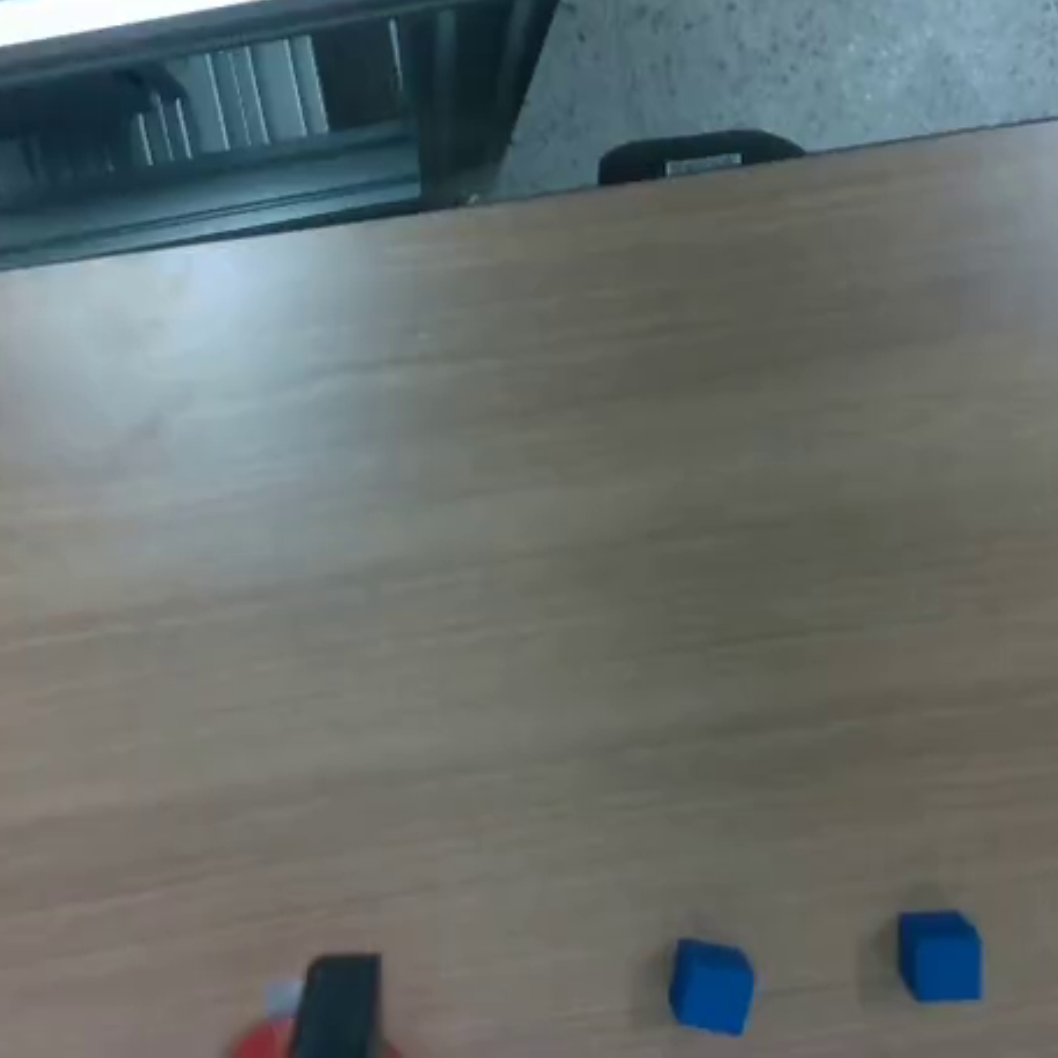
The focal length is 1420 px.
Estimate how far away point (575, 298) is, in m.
0.544
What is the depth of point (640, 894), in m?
0.570
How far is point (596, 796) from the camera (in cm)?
56.5
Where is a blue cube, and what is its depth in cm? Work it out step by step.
Location: (712, 987)
Edges: (672, 980), (752, 995)
Span in pixels = √((752 - 672)² + (995 - 980)²) = 81 px
Real span ≈ 3.1 cm
Depth = focal length × real span / span in pixels = 1420 × 3.1 / 81 = 54.3 cm
